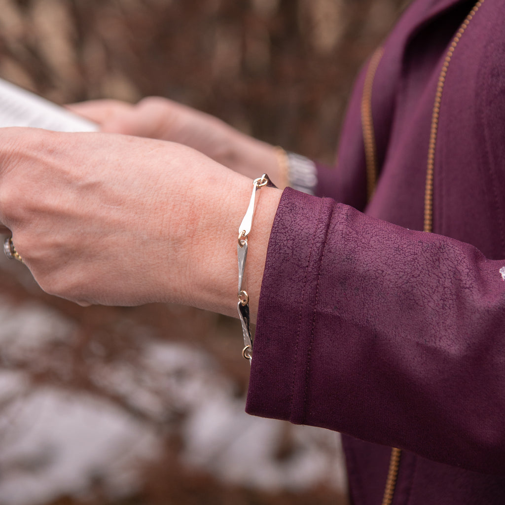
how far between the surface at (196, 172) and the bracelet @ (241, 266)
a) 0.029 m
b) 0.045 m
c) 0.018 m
b)
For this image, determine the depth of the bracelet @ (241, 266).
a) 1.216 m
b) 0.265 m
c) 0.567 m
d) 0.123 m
b)
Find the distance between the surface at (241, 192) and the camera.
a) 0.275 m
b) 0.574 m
a)
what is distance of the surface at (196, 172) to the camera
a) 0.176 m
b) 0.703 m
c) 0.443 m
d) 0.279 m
d)
